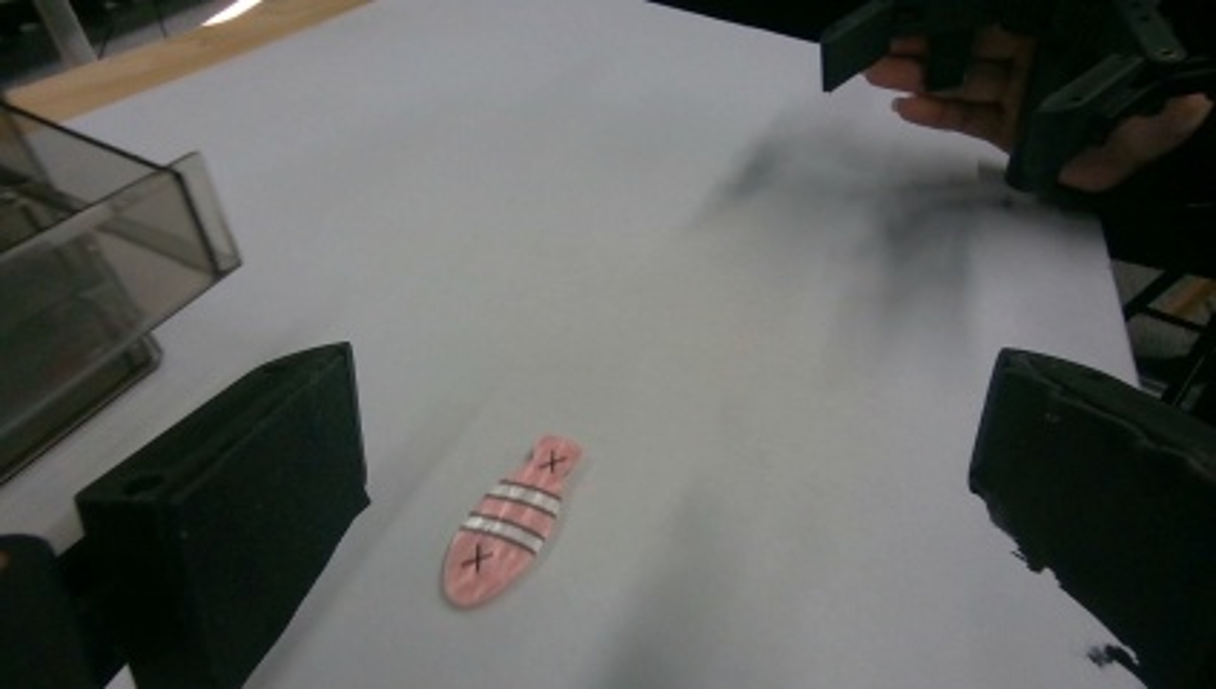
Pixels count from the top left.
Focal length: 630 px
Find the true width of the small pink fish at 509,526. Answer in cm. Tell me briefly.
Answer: The physical width of the small pink fish at 509,526 comes out to 2.2 cm.
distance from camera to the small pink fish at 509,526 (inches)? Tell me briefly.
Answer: The estimated depth of the small pink fish at 509,526 from the camera is 7.2 in.
